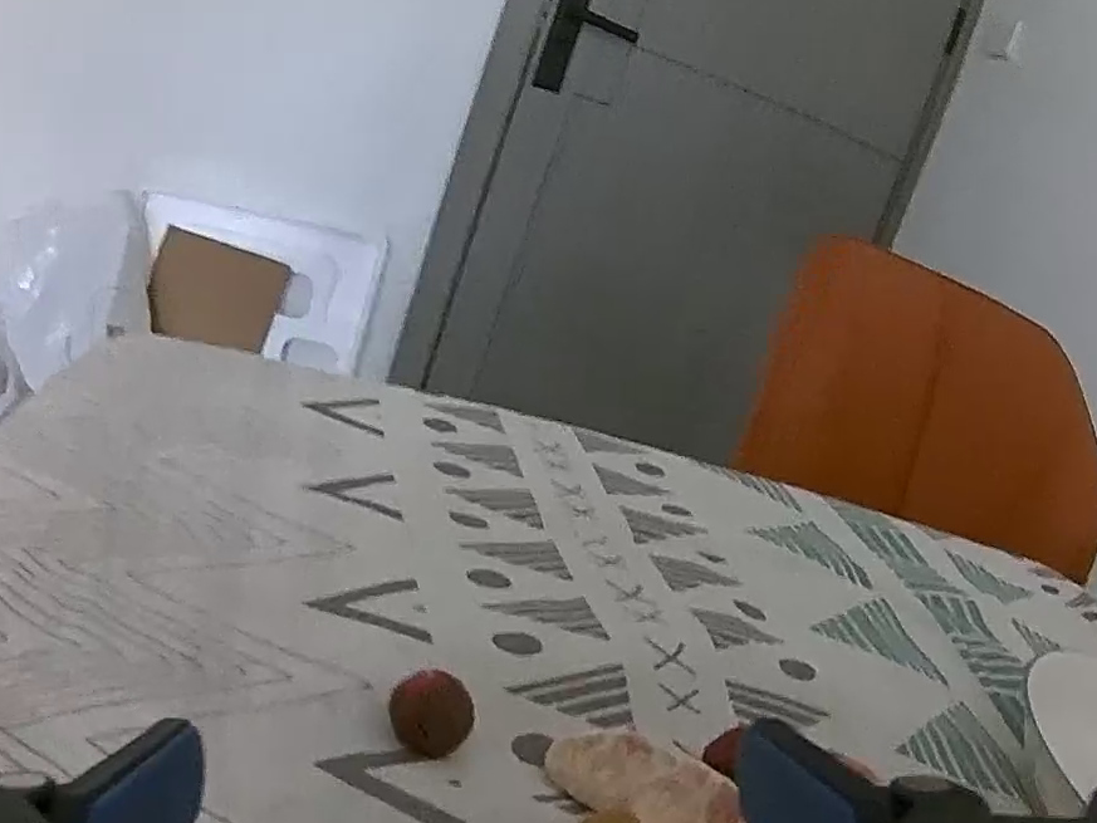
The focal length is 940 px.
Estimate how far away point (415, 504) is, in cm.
40.9
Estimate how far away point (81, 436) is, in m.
0.37
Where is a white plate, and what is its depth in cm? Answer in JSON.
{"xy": [1096, 716], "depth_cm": 38.9}
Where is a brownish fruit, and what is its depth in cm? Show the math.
Location: (432, 711)
Edges: (412, 674), (451, 751)
Size in the image = √((451 − 412)² + (751 − 674)²) = 86 px
Real size ≈ 2.6 cm
Distance = focal length × real size ÷ size in the image = 940 × 2.6 ÷ 86 = 28.4 cm
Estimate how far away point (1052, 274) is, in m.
1.28
